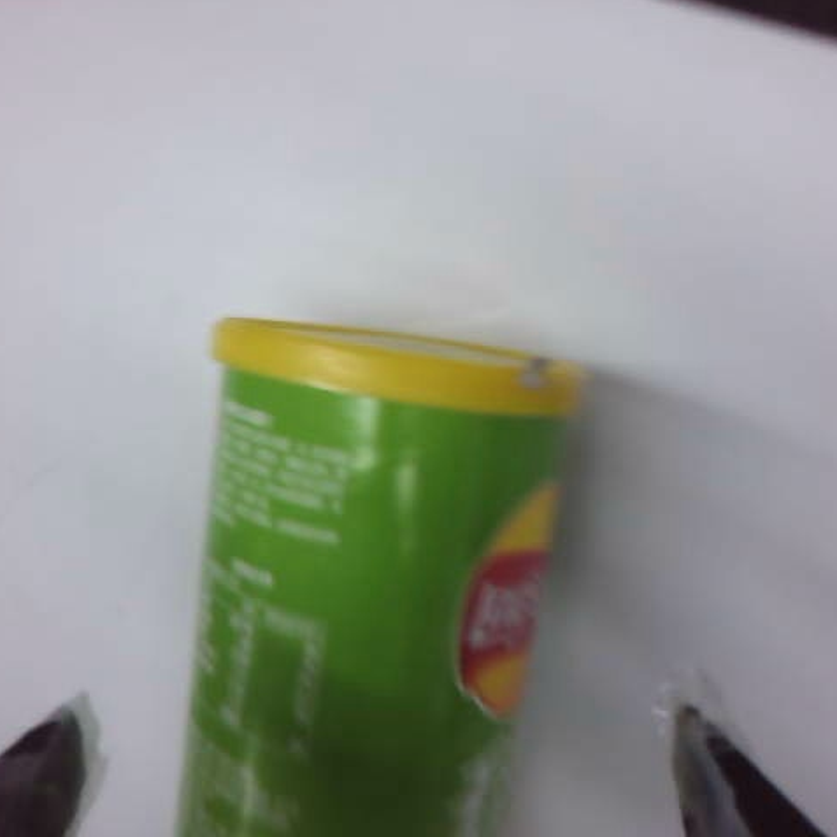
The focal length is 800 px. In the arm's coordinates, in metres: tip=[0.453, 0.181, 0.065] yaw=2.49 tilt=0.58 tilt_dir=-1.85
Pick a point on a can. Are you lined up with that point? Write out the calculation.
Can: at (365, 593)
Where the gripper would land: (428, 647)
Gap right in the image ≈ -0.010 m
Gap up in the image ≈ 0.008 m
Image right, in the arm's axes = (cos(yaw), sin(yaw)) = (cos(2.49), sin(2.49)) = (-0.795, 0.606)
Image up, in the arm's axes = (-sin(yaw), cos(yaw)) = (-0.606, -0.795)
Move = gap right · image right + gap up · image up = -0.010 · (-0.795, 0.606) + 0.008 · (-0.606, -0.795) = (0.003, -0.012) m
New position = tip + move = (0.453, 0.181) + (0.003, -0.012) = (0.456, 0.169) m
Distance to move = √(0.003² + (-0.012)²) = 0.012 m
Lined up (within 0.02 m)? 0.012 < 0.02, so yes
